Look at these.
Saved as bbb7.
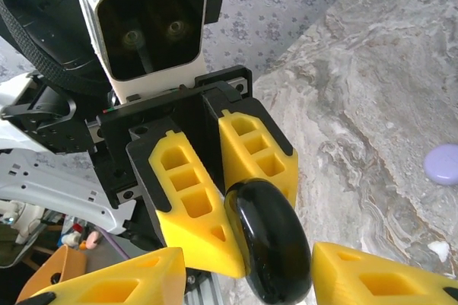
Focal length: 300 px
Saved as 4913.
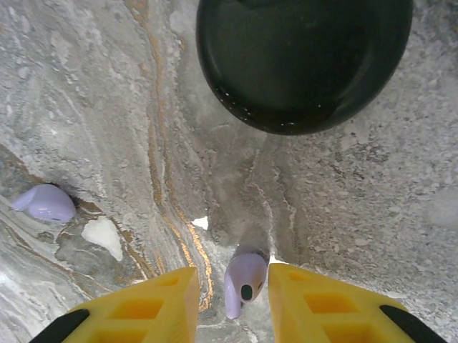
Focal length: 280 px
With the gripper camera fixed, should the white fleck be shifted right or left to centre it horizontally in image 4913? right
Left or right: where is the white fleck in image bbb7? right
